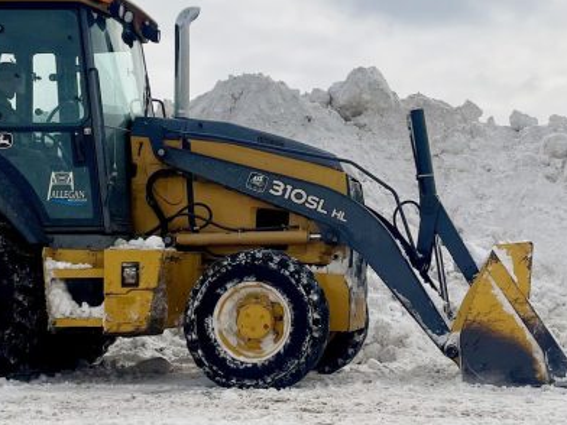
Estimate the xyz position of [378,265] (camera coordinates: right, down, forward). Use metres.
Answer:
(0.66, 0.37, 7.48)

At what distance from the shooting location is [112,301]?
7434 millimetres

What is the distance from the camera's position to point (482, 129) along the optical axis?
15.9 meters

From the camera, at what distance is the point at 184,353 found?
9637mm

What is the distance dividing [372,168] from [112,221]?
7.76m

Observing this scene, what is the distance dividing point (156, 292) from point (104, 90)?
1547 mm

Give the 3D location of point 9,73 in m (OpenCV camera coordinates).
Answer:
(-1.95, -1.00, 7.85)

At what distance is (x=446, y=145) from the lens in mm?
15636

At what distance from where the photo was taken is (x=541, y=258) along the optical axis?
12262 millimetres

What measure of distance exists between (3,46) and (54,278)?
1.71m

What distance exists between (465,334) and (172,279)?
2115mm

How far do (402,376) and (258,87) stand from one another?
8.70 metres

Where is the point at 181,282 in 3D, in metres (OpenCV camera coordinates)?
(-0.73, 0.50, 7.82)

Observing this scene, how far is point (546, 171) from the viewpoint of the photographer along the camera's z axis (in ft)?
47.3

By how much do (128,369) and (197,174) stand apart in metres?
1.79

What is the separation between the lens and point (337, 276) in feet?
25.0

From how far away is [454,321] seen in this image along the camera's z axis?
23.9ft

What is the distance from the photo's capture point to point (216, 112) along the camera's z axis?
52.1 ft
